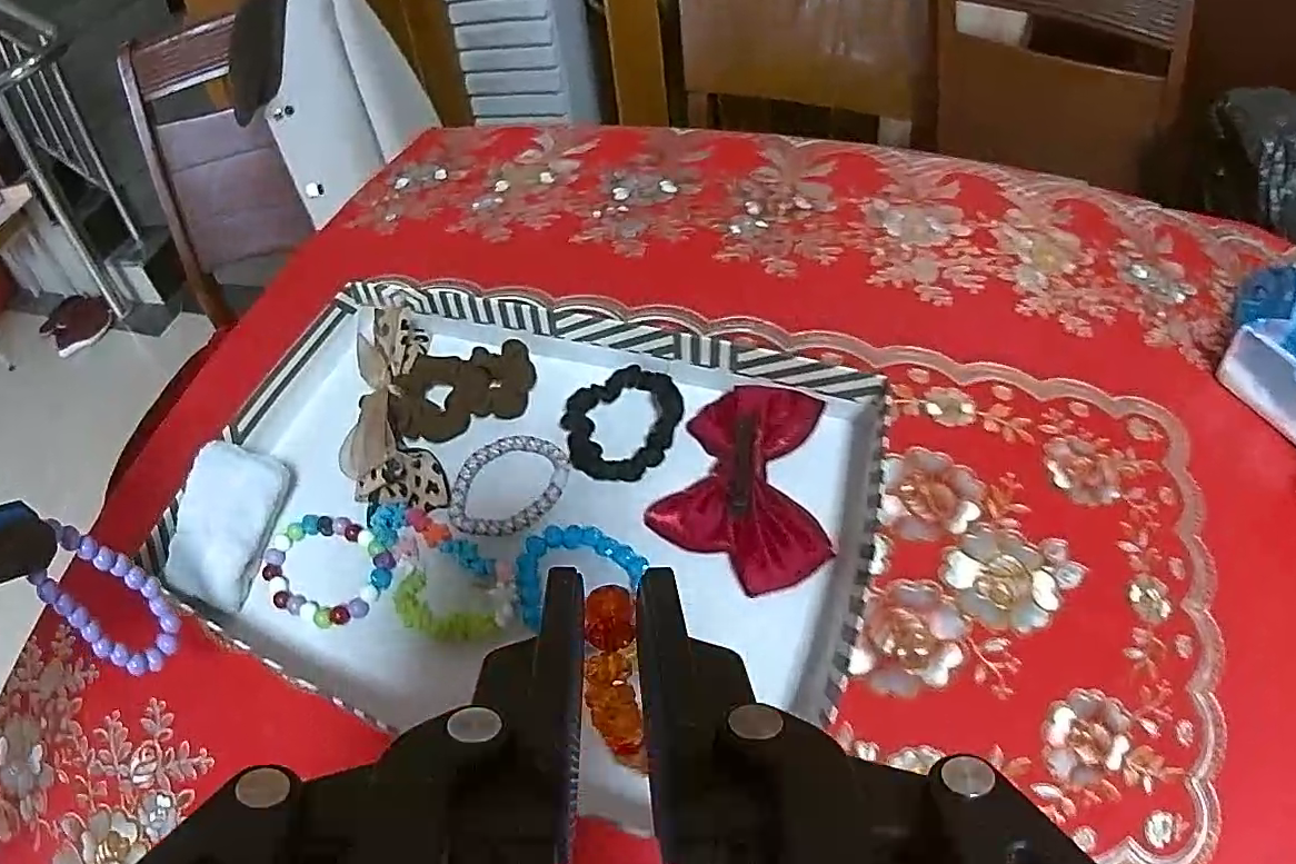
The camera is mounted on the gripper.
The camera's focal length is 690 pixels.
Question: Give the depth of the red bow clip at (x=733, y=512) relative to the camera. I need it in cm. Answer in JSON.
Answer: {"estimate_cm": 29.8}

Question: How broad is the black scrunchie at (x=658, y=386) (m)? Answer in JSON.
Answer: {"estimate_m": 0.063}

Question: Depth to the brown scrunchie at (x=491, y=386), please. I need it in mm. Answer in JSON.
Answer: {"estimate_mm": 364}

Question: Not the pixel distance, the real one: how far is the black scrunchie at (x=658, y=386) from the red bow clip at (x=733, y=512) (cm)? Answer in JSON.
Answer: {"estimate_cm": 8.5}

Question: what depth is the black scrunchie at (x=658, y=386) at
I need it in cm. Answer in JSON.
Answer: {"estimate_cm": 35.3}

